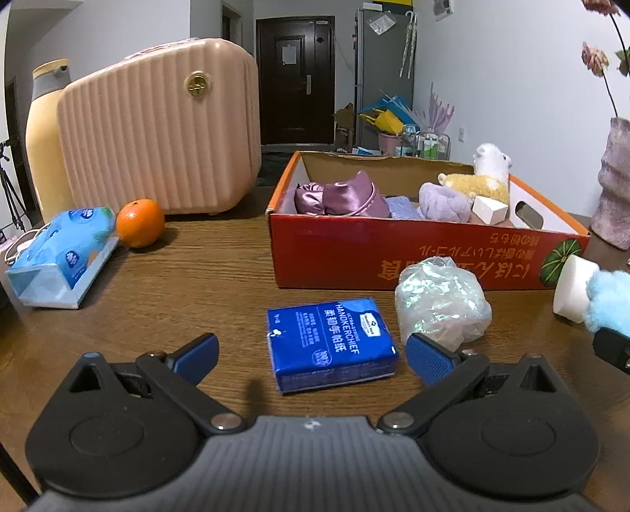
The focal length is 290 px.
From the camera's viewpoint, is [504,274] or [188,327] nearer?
[188,327]

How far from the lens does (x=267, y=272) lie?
0.275 m

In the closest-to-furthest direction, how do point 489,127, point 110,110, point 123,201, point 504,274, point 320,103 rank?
point 504,274 < point 110,110 < point 123,201 < point 489,127 < point 320,103

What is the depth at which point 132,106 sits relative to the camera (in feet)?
0.914

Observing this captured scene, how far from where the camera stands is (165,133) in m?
0.303

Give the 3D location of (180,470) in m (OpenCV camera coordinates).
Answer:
(-0.025, 0.039, 0.041)

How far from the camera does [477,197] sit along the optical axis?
0.310m

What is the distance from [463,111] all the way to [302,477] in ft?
6.269

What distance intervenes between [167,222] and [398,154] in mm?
2176

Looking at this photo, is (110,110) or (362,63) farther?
(362,63)

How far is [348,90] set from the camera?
391.5 cm

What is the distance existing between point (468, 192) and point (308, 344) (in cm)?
30.2

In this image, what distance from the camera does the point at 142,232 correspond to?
0.978 ft

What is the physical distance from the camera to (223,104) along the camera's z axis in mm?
289

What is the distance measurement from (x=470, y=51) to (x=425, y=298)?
5.900ft

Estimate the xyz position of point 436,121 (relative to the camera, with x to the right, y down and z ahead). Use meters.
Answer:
(0.920, -1.055, 1.884)

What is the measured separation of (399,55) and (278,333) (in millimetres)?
2963

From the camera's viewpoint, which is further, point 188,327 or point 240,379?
point 188,327

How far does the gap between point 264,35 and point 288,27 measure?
377 millimetres

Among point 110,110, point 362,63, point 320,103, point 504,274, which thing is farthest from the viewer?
point 320,103

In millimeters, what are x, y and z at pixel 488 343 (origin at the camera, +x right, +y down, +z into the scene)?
(136, 62, 194)

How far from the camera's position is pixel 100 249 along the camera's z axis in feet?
0.863

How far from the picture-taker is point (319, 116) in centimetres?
417.8
